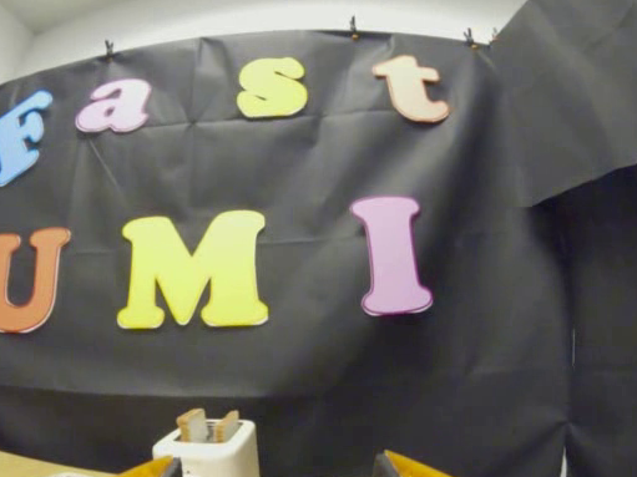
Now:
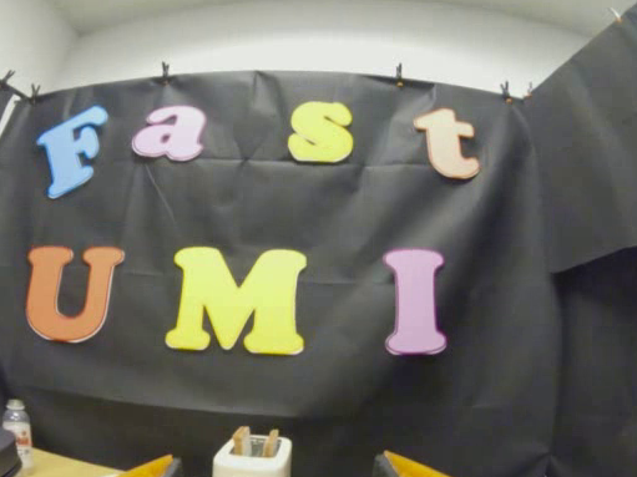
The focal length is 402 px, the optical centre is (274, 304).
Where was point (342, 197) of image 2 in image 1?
[300, 151]
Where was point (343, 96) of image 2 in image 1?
[294, 51]
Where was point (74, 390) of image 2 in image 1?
[29, 384]
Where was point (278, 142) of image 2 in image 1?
[227, 102]
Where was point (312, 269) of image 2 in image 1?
[271, 229]
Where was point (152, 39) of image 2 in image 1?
[104, 27]
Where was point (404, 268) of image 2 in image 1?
[375, 217]
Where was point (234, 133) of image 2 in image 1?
[181, 99]
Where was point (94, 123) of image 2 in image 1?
[38, 108]
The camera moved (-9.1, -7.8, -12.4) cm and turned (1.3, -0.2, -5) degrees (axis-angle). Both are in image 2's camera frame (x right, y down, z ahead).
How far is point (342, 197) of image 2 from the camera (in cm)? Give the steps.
Match in image 1: (300, 151)
Lens distortion: too large to triangulate
Estimated depth ≈ 113.0 cm
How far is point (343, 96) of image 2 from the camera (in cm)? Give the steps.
Match in image 1: (294, 51)
Lens distortion: too large to triangulate
Estimated depth ≈ 118.8 cm
